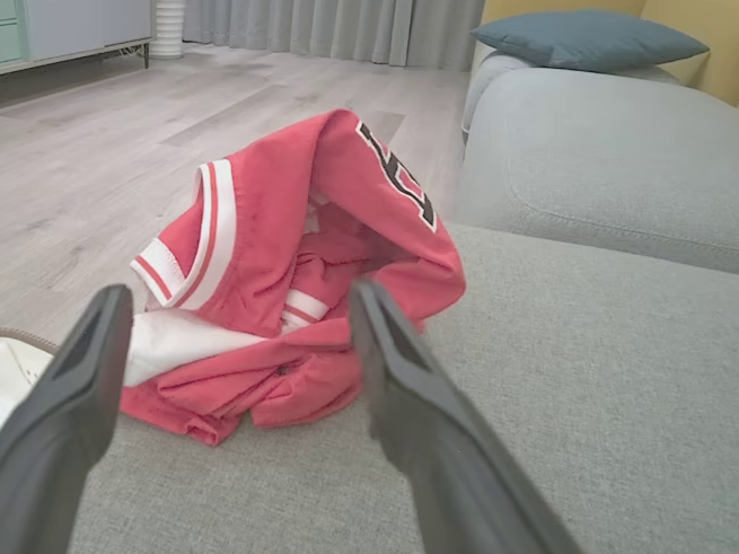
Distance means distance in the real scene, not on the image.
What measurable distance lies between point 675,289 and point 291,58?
358.7cm

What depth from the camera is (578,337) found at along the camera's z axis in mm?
392

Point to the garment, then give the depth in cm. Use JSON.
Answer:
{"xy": [295, 272], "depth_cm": 30.0}

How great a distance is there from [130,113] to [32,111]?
1.274 feet

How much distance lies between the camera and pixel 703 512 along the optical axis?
0.935ft

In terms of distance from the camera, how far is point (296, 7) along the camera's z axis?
369.2cm

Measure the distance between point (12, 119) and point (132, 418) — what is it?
6.760 ft

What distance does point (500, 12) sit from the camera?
110.48 inches

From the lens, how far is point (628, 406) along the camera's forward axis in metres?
0.339

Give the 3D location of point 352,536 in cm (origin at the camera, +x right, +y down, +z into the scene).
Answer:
(-0.8, 11.2, 24.7)

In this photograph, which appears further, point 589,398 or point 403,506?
point 589,398

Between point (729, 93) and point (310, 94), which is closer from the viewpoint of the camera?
point (729, 93)

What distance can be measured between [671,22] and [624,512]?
7.745 feet

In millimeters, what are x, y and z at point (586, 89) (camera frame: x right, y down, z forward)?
(468, -416, 1333)

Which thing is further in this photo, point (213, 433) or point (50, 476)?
point (213, 433)

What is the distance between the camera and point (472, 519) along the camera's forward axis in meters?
0.067

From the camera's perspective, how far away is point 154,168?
1556 mm

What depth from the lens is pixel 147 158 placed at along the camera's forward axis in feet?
5.363
